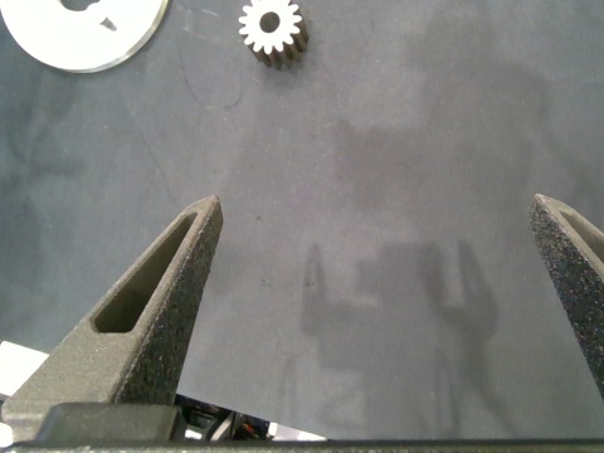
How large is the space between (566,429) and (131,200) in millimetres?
342

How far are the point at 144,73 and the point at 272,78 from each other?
0.101 metres

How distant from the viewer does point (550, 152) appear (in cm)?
25.4

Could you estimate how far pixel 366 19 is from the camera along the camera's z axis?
28.2 cm

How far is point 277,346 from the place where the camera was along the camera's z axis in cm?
29.2

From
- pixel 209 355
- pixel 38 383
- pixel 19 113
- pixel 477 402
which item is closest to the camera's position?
pixel 38 383

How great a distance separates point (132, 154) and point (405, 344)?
244 mm

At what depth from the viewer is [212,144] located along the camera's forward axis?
0.306 metres

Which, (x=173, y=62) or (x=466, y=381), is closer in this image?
(x=466, y=381)

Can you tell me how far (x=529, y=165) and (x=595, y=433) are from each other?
0.178 meters

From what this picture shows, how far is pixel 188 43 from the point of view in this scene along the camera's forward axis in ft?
1.021

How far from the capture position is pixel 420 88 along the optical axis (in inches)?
10.75

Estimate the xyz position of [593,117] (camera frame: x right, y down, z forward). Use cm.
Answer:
(18.9, -7.1, 24.8)

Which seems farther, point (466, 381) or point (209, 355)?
point (209, 355)

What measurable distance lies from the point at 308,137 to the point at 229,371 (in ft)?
0.582

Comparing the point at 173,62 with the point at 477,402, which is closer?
the point at 477,402

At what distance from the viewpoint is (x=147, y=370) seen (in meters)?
0.080

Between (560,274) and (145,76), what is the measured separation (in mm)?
312

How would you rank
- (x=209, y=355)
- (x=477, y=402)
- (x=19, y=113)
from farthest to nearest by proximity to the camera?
(x=19, y=113), (x=209, y=355), (x=477, y=402)

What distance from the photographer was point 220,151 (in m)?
0.304

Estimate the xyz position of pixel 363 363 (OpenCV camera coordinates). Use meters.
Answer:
(0.042, 0.094, 0.278)

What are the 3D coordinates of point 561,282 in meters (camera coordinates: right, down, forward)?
(0.068, 0.015, 0.101)

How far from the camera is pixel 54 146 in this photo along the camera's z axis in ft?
1.098
